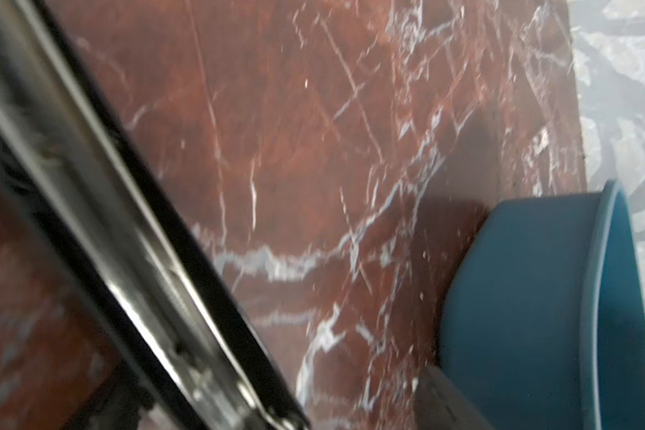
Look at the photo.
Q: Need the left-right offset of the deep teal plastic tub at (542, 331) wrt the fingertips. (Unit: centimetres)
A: About 11.2 centimetres to the right, I think.
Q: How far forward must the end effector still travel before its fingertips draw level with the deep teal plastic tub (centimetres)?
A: That'd be 5.9 centimetres.
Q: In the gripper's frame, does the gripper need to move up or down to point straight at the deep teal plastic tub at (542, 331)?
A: Move down.
